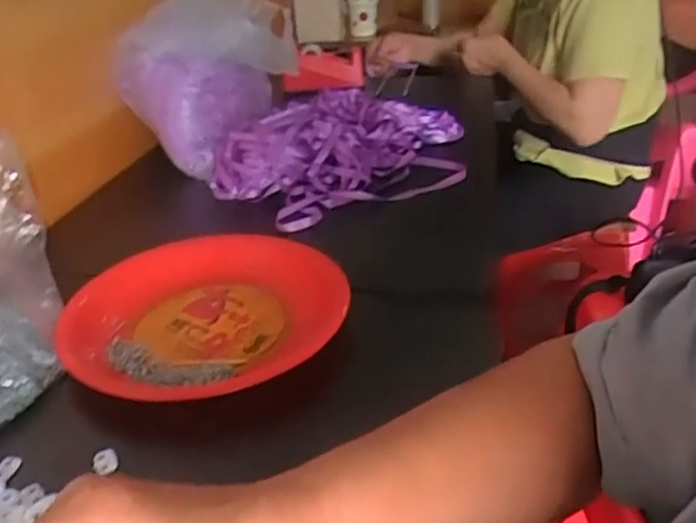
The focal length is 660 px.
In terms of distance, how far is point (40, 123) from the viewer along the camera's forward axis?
95.0 centimetres

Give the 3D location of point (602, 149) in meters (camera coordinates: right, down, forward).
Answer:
(0.481, -0.211, 1.246)

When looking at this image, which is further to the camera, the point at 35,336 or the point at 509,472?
the point at 35,336

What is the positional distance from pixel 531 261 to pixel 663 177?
2.170ft

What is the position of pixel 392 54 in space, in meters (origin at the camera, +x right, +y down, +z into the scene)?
(0.099, -0.459, 1.466)

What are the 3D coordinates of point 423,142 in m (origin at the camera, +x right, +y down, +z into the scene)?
(0.108, -0.169, 0.935)

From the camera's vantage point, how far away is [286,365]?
1.592ft

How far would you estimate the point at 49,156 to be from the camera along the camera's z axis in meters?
0.995

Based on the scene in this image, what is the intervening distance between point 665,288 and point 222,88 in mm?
721

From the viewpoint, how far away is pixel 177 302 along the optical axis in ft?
1.924

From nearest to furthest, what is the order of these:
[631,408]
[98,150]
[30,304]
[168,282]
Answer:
[631,408], [30,304], [168,282], [98,150]

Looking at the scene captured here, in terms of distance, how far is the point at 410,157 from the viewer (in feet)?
2.866

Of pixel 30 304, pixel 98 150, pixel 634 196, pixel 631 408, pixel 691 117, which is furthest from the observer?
pixel 691 117

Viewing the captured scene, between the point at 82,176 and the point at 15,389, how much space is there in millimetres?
620

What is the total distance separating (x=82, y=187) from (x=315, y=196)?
466 millimetres

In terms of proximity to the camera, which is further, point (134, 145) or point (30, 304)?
point (134, 145)

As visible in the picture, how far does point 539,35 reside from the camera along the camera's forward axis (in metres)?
1.296

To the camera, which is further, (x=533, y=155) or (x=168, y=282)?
(x=533, y=155)

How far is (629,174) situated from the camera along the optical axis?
1288 millimetres

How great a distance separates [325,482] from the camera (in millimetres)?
272

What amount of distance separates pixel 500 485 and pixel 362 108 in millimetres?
799

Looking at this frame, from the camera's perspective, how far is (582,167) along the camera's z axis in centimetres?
128.0

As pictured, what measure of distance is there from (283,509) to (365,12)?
1.415 meters
